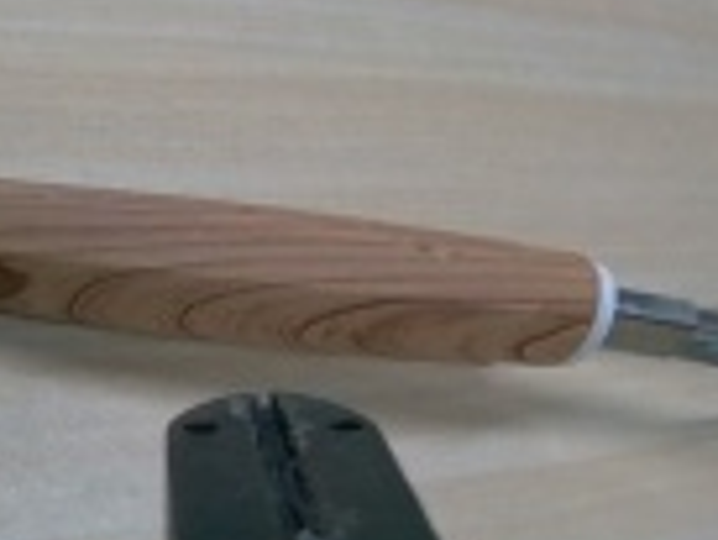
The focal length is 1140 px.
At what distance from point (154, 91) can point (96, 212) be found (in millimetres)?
49

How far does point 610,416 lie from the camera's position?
0.745 feet

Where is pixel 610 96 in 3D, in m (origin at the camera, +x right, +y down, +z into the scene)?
(0.058, -0.040, 0.289)

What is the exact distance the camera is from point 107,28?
205 millimetres

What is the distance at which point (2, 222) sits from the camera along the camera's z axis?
0.501 feet

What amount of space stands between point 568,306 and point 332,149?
55 millimetres

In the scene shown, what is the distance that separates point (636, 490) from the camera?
220 millimetres

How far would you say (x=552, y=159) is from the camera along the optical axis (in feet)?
0.859

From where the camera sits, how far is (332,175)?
0.715 feet

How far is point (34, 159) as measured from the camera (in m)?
0.180

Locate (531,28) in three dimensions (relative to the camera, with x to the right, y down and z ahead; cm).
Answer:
(3.9, -5.6, 28.6)

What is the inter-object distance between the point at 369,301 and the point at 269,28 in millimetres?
76

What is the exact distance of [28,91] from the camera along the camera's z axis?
0.187 metres

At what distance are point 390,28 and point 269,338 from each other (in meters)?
0.099

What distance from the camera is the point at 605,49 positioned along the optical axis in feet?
0.983

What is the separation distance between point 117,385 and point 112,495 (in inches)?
0.72

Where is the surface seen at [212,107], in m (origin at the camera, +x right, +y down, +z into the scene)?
(-0.027, -0.029, 0.209)

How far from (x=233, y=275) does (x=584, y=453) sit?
0.085 m
